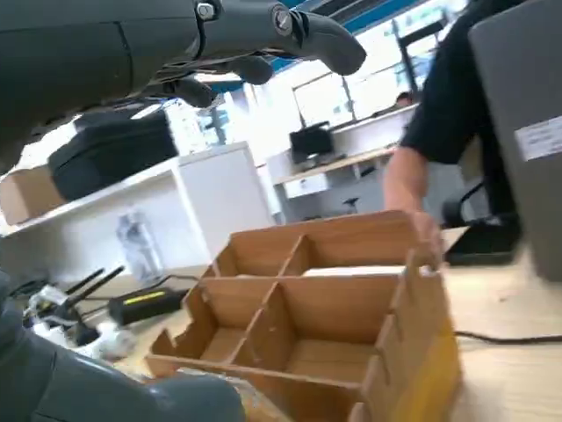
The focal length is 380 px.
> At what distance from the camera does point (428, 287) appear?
~256mm
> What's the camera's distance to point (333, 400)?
~196mm
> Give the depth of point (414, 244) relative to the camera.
~271mm
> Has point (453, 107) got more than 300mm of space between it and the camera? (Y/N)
Y
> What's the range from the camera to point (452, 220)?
~929mm
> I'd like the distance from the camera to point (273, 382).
~216mm
